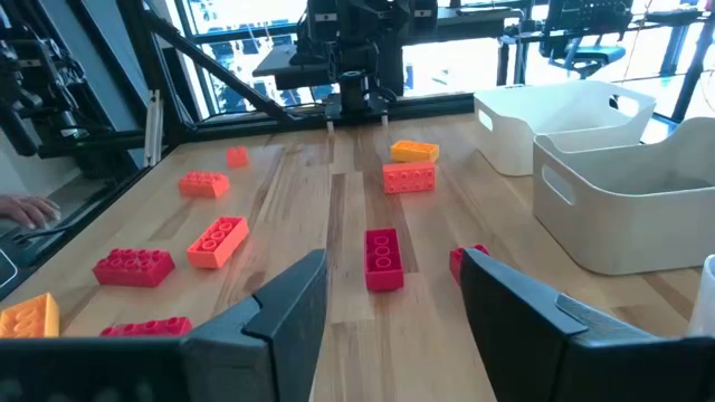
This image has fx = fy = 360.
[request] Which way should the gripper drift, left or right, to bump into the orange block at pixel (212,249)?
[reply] left
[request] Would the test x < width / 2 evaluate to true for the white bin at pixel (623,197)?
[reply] no
